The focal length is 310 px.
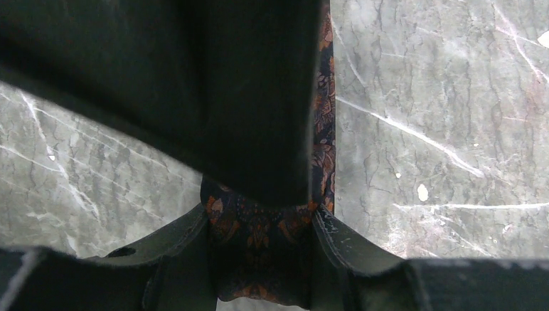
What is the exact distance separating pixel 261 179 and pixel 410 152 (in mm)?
111

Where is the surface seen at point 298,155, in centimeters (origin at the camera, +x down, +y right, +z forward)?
(0.0, 0.6, 7.3)

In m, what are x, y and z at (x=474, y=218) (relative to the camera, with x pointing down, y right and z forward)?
(0.032, 0.104, 0.155)

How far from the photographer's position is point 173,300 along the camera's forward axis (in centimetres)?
6.5

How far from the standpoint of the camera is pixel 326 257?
0.072 meters

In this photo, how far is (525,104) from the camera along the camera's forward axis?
0.523 feet

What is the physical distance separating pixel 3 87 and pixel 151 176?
0.309ft

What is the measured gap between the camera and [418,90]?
0.161 meters

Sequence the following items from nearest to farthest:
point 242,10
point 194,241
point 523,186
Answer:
point 242,10, point 194,241, point 523,186

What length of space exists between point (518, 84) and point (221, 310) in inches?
7.69

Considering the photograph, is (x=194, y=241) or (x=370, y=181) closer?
(x=194, y=241)

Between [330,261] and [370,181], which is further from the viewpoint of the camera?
[370,181]

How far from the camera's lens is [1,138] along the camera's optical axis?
0.536 feet

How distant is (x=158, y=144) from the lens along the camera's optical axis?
6.6cm

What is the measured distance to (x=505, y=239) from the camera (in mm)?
154

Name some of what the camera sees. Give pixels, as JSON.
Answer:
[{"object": "tie", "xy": [262, 248]}]

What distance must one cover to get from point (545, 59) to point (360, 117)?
10.4 cm

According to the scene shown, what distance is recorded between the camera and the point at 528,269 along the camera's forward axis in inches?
1.28
